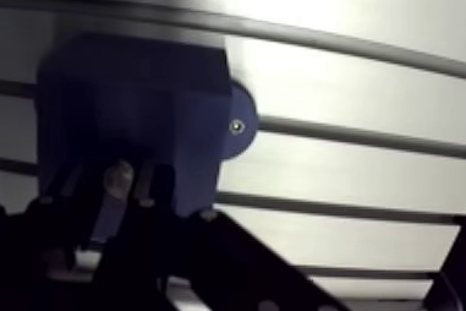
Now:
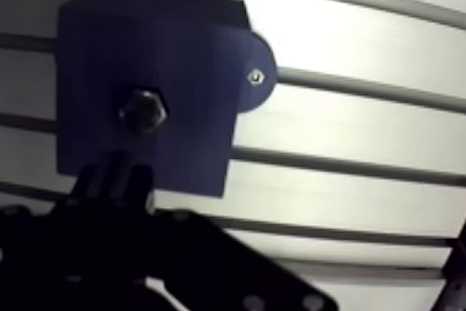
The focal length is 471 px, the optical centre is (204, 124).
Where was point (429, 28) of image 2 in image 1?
[416, 75]
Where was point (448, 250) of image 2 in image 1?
[429, 283]
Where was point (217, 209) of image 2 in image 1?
hidden
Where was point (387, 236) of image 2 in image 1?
[368, 272]
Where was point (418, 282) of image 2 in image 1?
out of view
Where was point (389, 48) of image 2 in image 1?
[375, 96]
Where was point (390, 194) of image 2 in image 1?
[372, 233]
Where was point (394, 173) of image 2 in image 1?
[377, 213]
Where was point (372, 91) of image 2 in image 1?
[356, 136]
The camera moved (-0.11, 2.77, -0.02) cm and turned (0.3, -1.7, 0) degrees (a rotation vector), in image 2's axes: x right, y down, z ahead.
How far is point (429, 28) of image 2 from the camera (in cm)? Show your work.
Match in image 1: (416, 75)
Lens distortion: too large to triangulate
Depth ≈ 23.5 cm
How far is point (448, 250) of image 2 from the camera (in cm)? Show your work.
Match in image 1: (429, 283)
Lens distortion: too large to triangulate
Depth ≈ 29.5 cm
